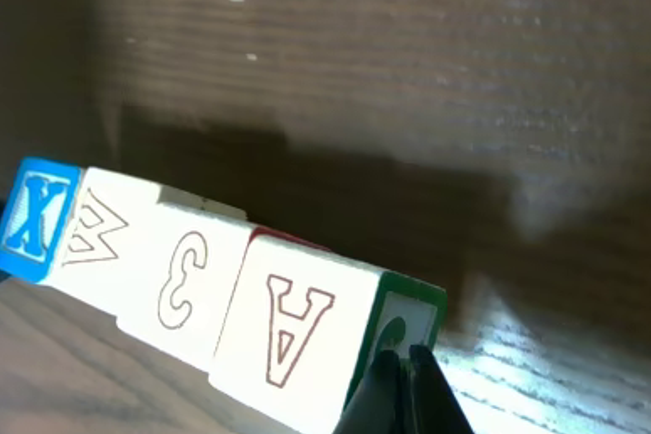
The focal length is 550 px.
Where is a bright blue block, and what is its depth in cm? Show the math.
Position in the image: (47, 179)
Endpoints: (14, 274), (54, 162)
Size in the image = sqrt((54 - 14)^2 + (274 - 162)^2) = 119 px
Physical size: about 3.0 cm
Distance from the camera = focal length * physical size / size in the image = 550 * 3.0 / 119 = 13.9 cm
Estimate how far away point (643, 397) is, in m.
0.11
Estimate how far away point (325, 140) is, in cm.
14.1
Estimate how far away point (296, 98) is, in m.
0.14
